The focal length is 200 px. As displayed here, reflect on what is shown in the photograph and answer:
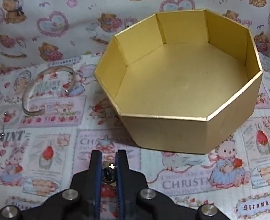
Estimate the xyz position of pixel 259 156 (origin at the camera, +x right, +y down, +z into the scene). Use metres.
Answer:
(0.093, 0.034, 0.123)

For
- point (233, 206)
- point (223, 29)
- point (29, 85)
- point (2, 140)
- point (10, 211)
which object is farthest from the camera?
point (29, 85)

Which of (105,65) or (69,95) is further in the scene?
(69,95)

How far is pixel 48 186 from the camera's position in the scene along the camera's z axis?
0.446ft

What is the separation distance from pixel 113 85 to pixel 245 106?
0.107m

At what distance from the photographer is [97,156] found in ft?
0.353

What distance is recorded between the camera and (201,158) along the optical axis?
0.126m

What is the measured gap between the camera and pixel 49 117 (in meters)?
0.175

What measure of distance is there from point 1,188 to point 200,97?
187 mm

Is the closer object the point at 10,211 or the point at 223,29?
the point at 10,211

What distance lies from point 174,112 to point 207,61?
6.1cm

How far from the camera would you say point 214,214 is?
6.5 cm

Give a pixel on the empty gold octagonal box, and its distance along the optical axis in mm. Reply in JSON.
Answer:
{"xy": [181, 80], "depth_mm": 164}

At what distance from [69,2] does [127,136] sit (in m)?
0.137

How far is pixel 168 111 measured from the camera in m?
0.150

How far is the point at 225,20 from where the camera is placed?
0.139 m

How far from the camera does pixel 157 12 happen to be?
0.559 ft

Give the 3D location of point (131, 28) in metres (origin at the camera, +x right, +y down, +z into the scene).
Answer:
(-0.002, -0.074, 0.170)
